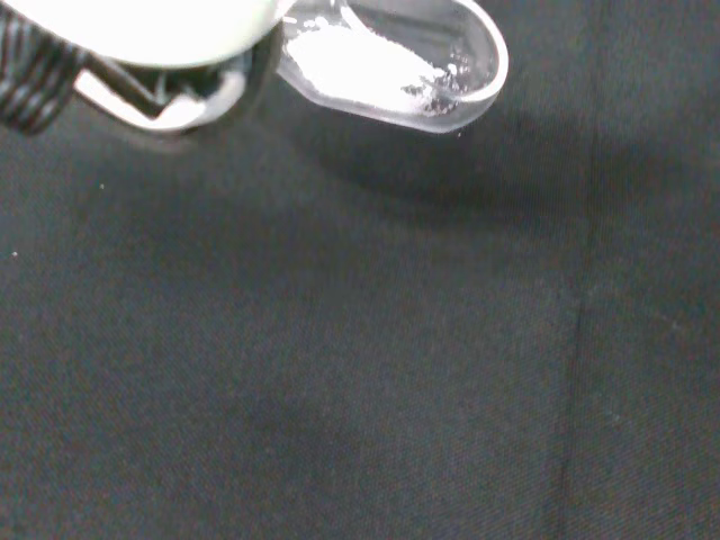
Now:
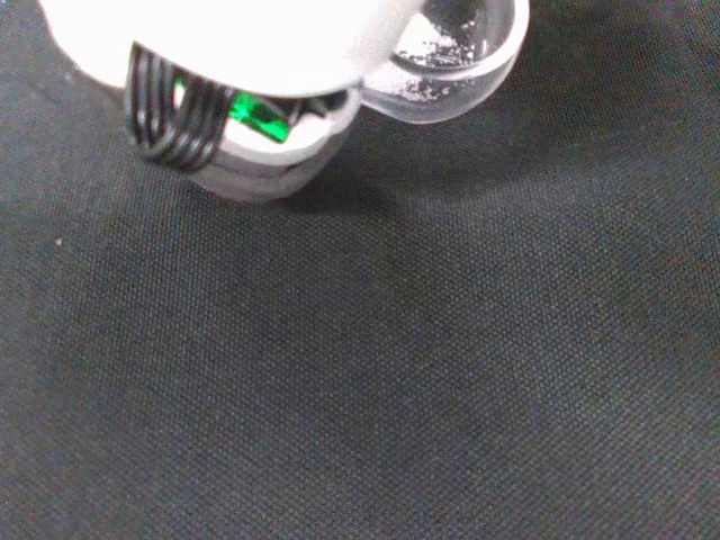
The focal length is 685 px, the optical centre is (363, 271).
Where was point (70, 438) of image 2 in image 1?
[79, 318]
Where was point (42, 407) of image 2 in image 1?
[66, 294]
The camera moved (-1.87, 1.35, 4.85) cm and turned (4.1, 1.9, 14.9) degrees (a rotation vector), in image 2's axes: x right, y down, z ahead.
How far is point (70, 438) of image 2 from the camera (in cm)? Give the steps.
In image 1: (79, 318)
Lens distortion: small
Corrected for the turn = (79, 318) rotated by (-4.1, -1.9, -14.9) degrees = (78, 445)
Shift in x = 78 − 70 = 8 px, too small to triangulate
Depth ≈ 10.1 cm
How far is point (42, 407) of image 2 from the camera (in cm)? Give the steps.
In image 1: (66, 294)
Lens distortion: small
Corrected for the turn = (66, 294) rotated by (-4.1, -1.9, -14.9) degrees = (59, 424)
Shift in x = 59 − 42 = 17 px
Pixels from centre = 59 − 363 = -304 px
Depth = (focal length × move right − pixels from centre × move ahead) / shift = (685 × (-1.87) − (-304) × 4.85) / 17 = (-1280.95 − (-1474.4)) / 17 = 193.45 / 17 = 11.4 cm
